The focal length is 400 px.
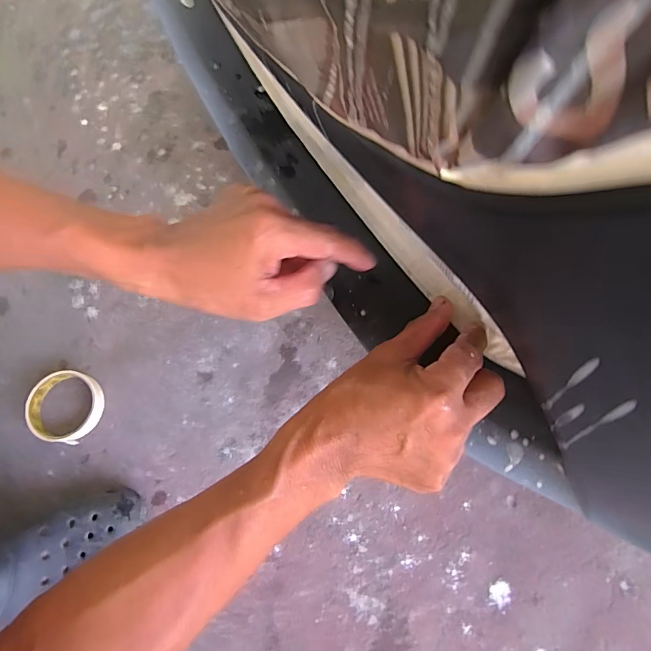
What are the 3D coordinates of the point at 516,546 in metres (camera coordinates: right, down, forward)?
(0.223, 0.258, 0.468)

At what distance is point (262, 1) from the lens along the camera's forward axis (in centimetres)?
16.4

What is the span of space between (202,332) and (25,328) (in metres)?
0.246

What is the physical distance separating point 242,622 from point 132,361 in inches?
13.27

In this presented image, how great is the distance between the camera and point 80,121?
2.164ft

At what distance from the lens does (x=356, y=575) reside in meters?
0.459

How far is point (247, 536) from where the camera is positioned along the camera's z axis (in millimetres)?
244

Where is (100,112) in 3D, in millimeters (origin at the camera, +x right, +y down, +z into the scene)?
(-374, -353, 665)

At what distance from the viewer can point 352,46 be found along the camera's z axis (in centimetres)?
13.8

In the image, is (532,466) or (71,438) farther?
(71,438)

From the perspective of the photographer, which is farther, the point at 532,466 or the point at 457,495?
the point at 457,495

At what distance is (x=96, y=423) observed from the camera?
0.507 m

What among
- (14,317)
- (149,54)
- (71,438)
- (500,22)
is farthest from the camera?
(149,54)

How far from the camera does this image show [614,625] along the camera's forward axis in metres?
0.447

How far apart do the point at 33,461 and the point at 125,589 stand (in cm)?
36.8

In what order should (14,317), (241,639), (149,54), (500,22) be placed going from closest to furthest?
1. (500,22)
2. (241,639)
3. (14,317)
4. (149,54)

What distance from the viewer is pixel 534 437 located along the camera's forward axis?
0.945ft

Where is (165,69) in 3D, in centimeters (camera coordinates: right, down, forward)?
(-27.7, -44.2, 69.3)

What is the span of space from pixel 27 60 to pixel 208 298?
783mm

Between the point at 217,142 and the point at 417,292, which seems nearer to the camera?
the point at 417,292

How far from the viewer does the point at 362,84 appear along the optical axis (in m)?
0.149

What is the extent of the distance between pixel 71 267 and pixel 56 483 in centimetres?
36.5

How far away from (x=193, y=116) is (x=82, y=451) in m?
0.534
